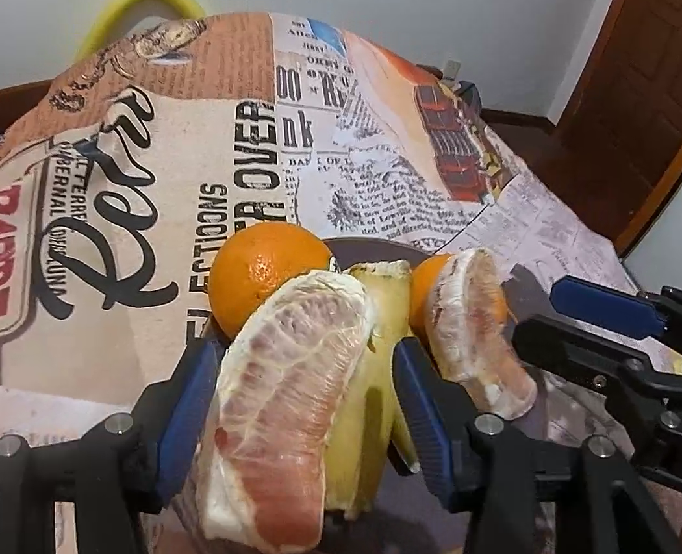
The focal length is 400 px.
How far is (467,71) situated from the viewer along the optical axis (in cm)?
161.7

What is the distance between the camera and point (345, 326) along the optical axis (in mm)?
147

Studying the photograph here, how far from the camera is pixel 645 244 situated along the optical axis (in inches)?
43.04

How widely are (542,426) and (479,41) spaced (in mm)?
1795

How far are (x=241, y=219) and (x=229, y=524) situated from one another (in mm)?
218

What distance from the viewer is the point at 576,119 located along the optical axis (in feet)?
6.058

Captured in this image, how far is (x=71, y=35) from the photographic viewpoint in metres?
0.881

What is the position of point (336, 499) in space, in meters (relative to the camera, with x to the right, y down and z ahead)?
(0.000, 0.085, 0.136)

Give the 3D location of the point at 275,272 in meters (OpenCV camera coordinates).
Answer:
(-0.028, -0.002, 0.171)

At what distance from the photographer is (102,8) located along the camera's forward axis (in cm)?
86.5

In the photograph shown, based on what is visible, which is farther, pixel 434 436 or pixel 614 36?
pixel 614 36

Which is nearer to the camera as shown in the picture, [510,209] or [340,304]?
[340,304]

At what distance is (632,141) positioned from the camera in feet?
5.104

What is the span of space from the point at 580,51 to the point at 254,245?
7.684 feet

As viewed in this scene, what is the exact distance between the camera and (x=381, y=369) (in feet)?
0.515

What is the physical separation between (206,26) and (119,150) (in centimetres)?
24.5

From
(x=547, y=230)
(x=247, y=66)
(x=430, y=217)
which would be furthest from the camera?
(x=247, y=66)

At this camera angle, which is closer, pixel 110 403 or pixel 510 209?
pixel 110 403

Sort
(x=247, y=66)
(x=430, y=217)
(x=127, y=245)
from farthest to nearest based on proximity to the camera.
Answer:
(x=247, y=66) > (x=430, y=217) > (x=127, y=245)

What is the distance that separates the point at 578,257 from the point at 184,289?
0.340m

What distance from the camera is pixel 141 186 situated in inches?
11.69

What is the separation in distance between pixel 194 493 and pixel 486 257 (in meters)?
0.173

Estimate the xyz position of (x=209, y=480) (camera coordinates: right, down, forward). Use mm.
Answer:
(-49, 81, 136)
